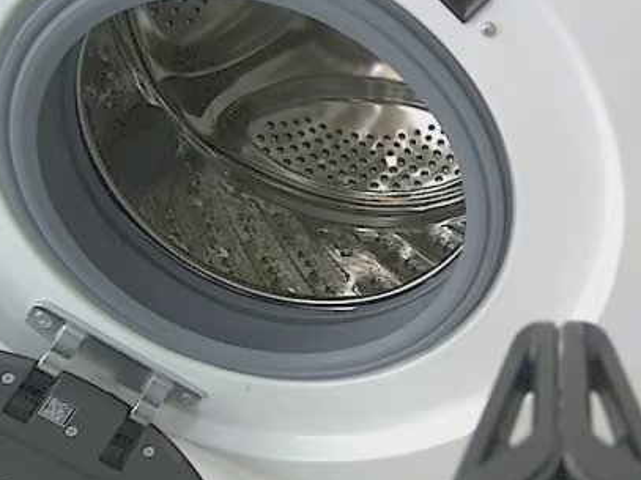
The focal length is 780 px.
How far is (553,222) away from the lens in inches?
20.17

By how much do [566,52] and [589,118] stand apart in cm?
4.5

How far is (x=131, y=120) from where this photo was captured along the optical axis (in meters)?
0.821

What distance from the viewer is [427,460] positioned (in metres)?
0.659

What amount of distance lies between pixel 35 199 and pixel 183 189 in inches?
12.46

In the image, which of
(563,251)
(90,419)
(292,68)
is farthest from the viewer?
(292,68)

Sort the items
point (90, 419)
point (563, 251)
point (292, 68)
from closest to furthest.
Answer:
point (563, 251) < point (90, 419) < point (292, 68)

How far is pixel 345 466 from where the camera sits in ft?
2.249

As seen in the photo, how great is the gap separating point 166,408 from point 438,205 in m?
0.419

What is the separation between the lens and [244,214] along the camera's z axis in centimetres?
95.9

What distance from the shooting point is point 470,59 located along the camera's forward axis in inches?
18.19

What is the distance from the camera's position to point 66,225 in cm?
62.0

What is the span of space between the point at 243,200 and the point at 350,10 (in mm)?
535

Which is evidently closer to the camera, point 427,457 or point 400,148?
point 427,457

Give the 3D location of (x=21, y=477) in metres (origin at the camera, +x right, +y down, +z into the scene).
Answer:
(-0.202, 0.167, 0.603)

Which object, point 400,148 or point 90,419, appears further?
point 400,148

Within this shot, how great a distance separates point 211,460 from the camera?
0.717 metres

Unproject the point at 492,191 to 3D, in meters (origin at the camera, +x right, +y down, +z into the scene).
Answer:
(0.110, -0.033, 0.509)

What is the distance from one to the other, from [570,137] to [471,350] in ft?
0.650

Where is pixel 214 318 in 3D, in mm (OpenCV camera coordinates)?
(-82, 65, 676)

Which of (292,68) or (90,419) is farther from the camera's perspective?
(292,68)

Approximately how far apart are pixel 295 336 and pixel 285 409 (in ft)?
0.211

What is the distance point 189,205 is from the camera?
912 millimetres
